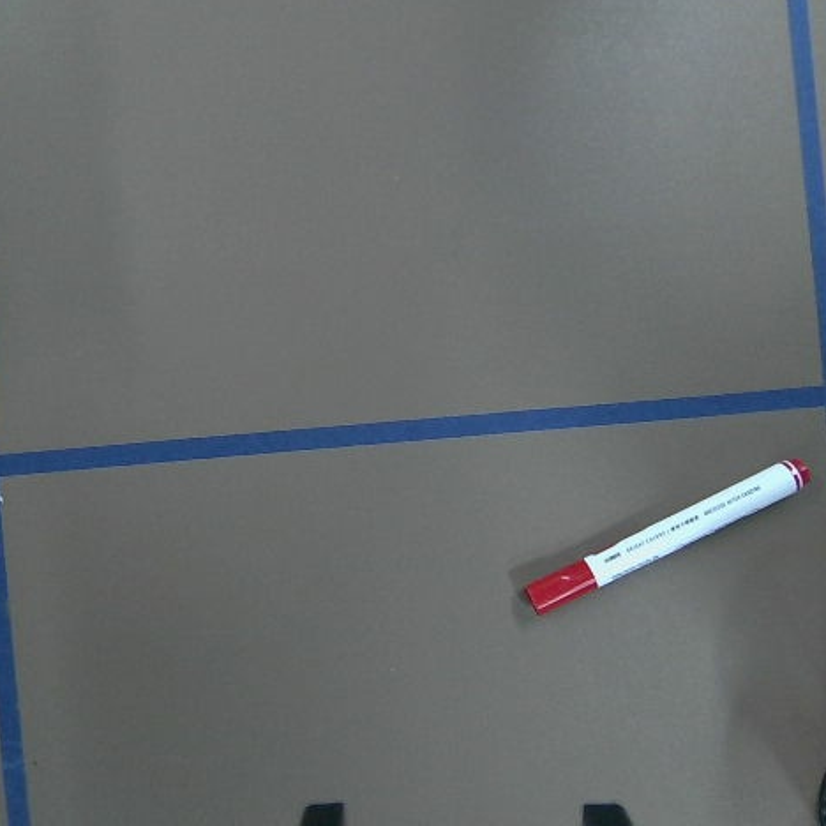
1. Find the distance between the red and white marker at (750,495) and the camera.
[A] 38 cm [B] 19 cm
[A]
